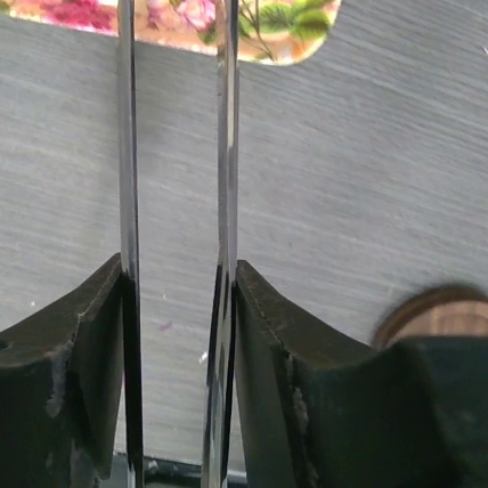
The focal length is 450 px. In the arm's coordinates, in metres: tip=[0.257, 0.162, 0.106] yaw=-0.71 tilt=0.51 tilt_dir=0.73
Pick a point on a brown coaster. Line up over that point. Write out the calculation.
Brown coaster: pixel (448, 310)
Going straight down, the gripper lands at: (169, 183)
Error right in the image ~ 0.168 m
Error up in the image ~ -0.081 m
Image right, in the arm's axes = (cos(yaw), sin(yaw)) = (cos(-0.71), sin(-0.71)) = (0.758, -0.652)
Image up, in the arm's axes = (-sin(yaw), cos(yaw)) = (0.652, 0.758)
Move = error right * image right + error up * image up = 0.168 * (0.758, -0.652) + (-0.081) * (0.652, 0.758) = (0.075, -0.171) m
New position = tip + move = (0.257, 0.162) + (0.075, -0.171) = (0.332, -0.009) m
Length of the move = sqrt(0.075**2 + (-0.171)**2) = 0.187 m
Lined up already (within 0.02 m)? 0.187 >= 0.02, so no
